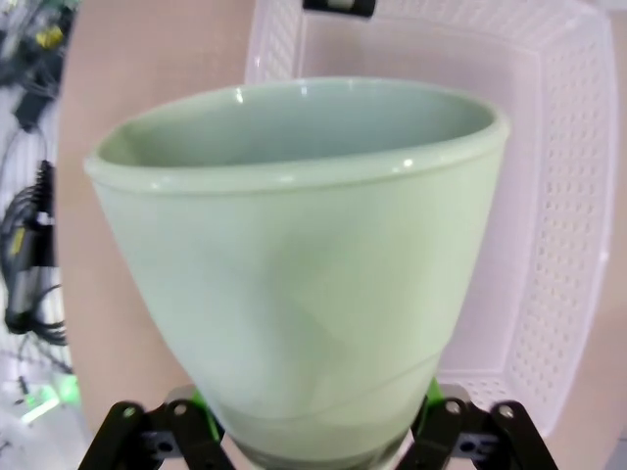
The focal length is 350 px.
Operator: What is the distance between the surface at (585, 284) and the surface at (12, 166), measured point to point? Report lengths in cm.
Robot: approximately 69.6 cm
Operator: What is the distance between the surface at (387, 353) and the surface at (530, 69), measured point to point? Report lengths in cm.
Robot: approximately 27.6 cm
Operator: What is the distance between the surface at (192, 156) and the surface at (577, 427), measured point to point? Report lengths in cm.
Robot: approximately 39.9 cm
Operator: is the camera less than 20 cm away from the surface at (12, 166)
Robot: no
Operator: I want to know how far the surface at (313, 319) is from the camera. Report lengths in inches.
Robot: approximately 2.2 in
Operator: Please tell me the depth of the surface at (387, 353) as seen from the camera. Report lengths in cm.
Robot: approximately 6.5 cm
